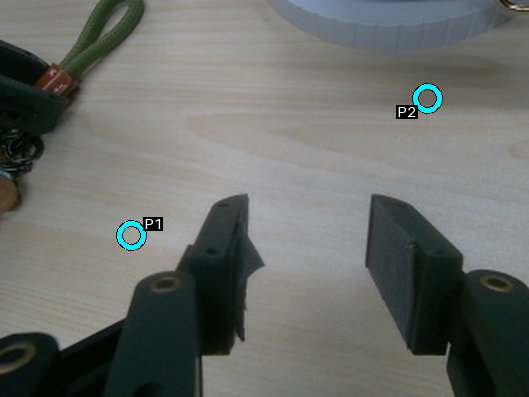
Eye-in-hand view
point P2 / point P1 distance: 14.9 centimetres
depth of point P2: 15.6 centimetres
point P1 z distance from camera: 17.1 centimetres
